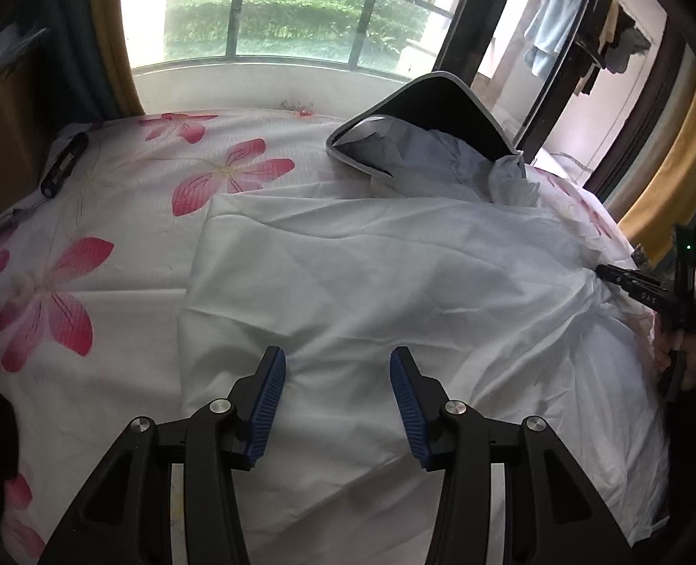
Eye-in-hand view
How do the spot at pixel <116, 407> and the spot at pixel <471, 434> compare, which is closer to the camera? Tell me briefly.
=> Going with the spot at pixel <471, 434>.
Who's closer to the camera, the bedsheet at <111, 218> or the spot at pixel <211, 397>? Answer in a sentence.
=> The closer one is the spot at pixel <211, 397>.
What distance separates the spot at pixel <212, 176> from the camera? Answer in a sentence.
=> I'd say 19 cm.
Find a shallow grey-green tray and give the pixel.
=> I can't answer that: there isn't a shallow grey-green tray in the photo.
